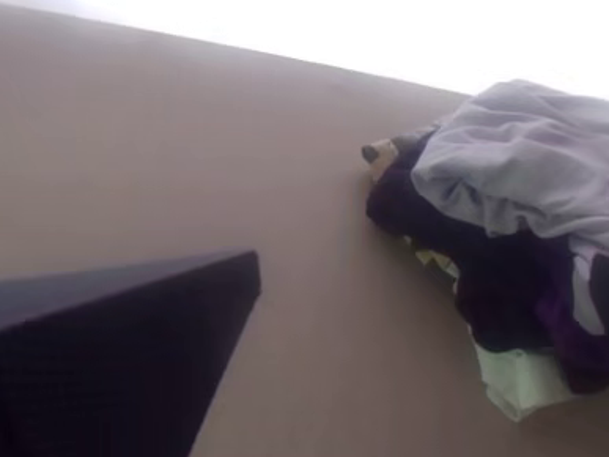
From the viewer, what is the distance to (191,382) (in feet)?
0.290

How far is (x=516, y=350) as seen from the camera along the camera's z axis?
1.247ft

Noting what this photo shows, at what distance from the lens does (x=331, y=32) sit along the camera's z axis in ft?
2.705

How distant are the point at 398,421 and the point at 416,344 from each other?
0.224 ft

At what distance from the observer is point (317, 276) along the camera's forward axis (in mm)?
459

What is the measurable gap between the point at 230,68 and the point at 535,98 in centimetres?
34.8

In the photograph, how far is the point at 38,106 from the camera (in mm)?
552

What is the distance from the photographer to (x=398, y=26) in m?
0.786

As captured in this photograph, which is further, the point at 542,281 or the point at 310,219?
the point at 310,219

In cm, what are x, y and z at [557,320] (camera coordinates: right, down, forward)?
(17.6, 7.2, 35.4)

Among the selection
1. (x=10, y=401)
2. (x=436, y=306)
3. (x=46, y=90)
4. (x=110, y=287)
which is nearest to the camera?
(x=10, y=401)

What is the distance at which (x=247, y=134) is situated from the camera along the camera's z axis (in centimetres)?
55.2

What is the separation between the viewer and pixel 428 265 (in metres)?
0.467

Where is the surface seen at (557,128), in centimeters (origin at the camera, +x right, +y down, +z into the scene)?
(20.7, -7.9, 40.4)

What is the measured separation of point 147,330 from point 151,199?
0.438 m

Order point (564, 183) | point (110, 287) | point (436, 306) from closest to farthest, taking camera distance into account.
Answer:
point (110, 287) → point (564, 183) → point (436, 306)

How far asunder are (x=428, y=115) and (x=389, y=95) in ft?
0.173

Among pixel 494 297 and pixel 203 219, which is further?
pixel 203 219

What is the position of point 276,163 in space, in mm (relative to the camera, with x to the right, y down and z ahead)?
(-28, -63, 531)

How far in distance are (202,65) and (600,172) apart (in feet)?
1.482

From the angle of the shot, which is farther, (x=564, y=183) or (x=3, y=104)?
(x=3, y=104)

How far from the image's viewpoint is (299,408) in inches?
15.44

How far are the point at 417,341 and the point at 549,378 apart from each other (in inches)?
4.33
